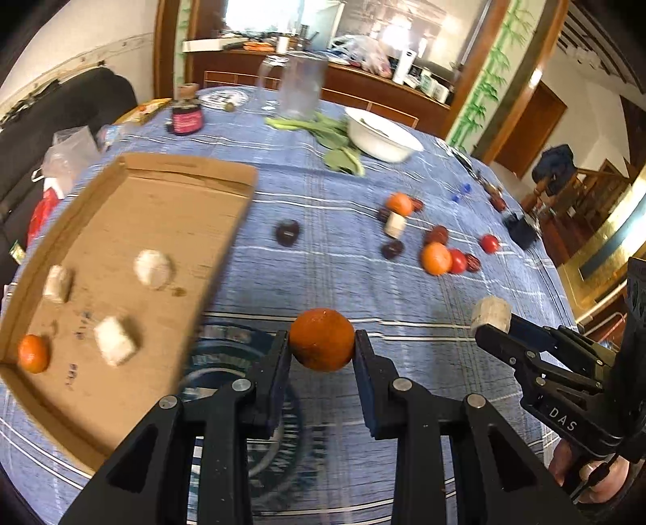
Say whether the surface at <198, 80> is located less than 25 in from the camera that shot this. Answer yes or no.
no
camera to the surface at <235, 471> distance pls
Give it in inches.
I'd say 1.7 in.
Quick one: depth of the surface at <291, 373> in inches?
Estimated at 6.8 in.
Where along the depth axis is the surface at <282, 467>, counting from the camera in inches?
5.1 in from the camera.
